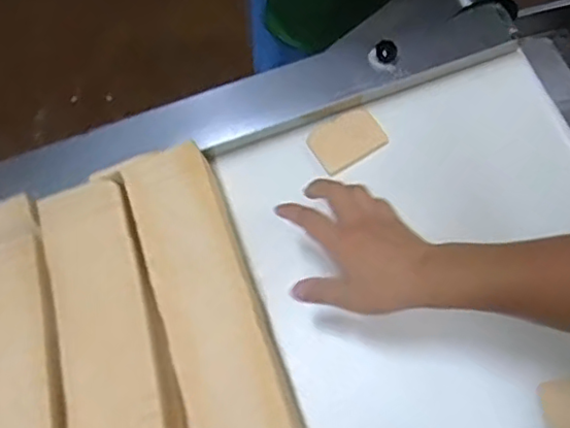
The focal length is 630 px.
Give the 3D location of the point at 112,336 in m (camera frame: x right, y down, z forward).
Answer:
(-0.142, 0.101, 0.568)

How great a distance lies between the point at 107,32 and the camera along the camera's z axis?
78.93 inches

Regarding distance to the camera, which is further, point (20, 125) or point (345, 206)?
point (20, 125)

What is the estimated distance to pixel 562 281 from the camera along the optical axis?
41.1 centimetres

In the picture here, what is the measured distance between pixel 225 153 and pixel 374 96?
0.173m

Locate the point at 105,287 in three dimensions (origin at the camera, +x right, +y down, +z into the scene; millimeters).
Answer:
(-153, 61, 584)

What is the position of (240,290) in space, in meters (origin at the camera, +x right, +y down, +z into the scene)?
(-0.037, 0.066, 0.575)

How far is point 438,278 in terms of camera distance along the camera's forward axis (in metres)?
0.472

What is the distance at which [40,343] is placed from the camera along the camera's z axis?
22.94 inches

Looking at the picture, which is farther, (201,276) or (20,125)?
(20,125)

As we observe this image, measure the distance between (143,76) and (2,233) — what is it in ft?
4.383

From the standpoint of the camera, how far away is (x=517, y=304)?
0.434m

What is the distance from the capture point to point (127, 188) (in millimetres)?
631

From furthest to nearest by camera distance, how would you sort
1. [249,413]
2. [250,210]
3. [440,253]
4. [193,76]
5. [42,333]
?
[193,76] → [250,210] → [42,333] → [249,413] → [440,253]

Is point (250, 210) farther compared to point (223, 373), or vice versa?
point (250, 210)

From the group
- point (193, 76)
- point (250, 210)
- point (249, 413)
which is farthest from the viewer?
point (193, 76)

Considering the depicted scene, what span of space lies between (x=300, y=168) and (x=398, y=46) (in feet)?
0.585

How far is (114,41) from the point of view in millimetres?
1972

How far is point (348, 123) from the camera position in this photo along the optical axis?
2.193 feet

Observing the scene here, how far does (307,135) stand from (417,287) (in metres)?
0.250

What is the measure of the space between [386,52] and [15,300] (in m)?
0.436

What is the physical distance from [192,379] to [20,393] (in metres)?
0.143

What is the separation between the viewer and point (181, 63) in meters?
1.855
